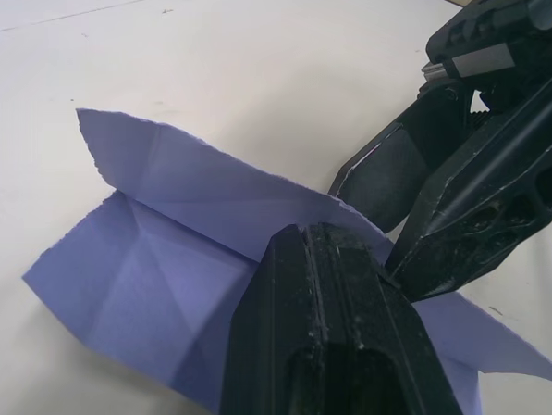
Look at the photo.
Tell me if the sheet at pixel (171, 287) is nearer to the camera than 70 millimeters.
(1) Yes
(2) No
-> (2) No
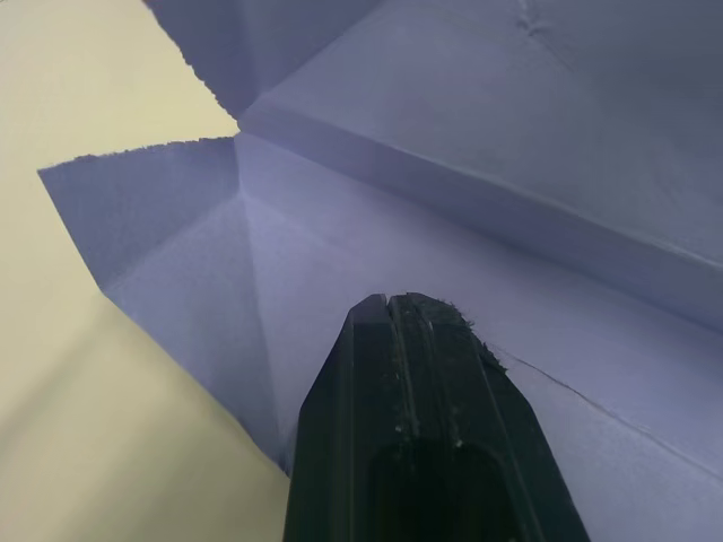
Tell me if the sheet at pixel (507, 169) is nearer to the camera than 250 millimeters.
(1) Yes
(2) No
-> (1) Yes
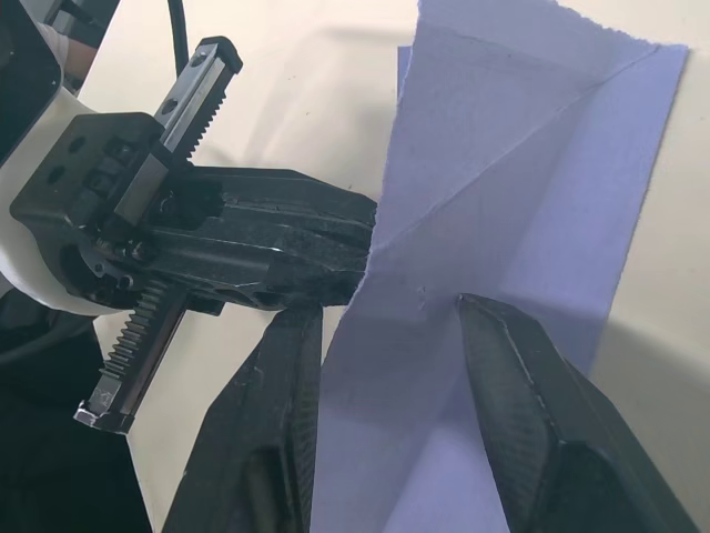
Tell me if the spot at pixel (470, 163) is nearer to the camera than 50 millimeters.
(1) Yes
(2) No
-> (2) No
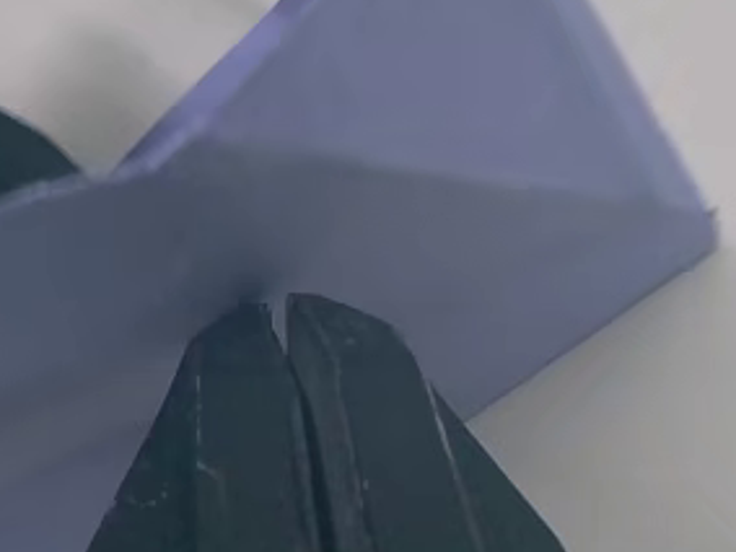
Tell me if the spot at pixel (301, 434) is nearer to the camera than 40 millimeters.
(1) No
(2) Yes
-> (1) No
